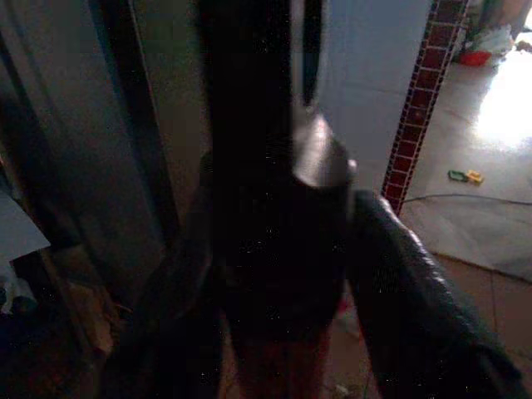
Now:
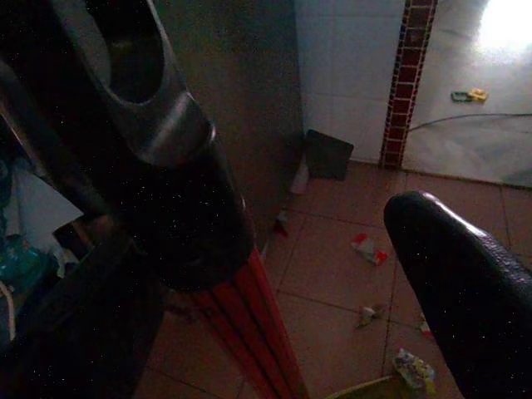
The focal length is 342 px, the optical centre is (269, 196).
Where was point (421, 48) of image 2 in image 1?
[422, 126]
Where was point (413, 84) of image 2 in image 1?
[411, 159]
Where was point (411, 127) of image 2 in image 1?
[407, 198]
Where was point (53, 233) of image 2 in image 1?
[11, 261]
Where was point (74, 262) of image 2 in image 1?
[28, 296]
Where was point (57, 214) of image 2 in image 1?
[22, 241]
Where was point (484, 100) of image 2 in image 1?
[479, 183]
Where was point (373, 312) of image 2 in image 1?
[347, 392]
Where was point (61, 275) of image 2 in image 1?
[7, 312]
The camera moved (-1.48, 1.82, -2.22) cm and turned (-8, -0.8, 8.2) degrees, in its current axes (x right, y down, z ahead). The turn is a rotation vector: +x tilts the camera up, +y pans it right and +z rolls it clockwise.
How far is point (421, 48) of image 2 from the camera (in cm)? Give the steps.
Same point in image 1: (422, 126)
Lens distortion: small
Corrected for the turn = (422, 126) rotated by (8, 0.8, -8.2) degrees = (419, 51)
Shift in y = 51 - 48 = 3 px, too small to triangulate
Estimated depth ≈ 89.7 cm
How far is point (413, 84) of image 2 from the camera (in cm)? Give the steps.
Same point in image 1: (411, 159)
Lens distortion: small
Corrected for the turn = (411, 159) rotated by (8, 0.8, -8.2) degrees = (410, 88)
Shift in y = 88 - 84 = 4 px, too small to triangulate
Estimated depth ≈ 96.2 cm
